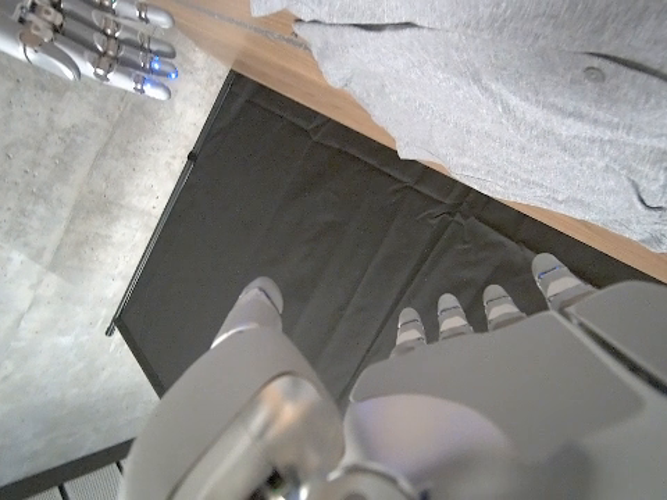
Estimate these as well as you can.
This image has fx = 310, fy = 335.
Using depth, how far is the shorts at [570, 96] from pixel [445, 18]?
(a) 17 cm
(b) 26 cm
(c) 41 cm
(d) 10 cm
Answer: d
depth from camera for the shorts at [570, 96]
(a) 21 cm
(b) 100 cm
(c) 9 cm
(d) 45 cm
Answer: a
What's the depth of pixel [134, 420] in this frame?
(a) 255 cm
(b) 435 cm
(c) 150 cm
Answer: c
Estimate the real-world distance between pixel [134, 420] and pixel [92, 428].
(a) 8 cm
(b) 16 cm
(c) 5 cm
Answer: b
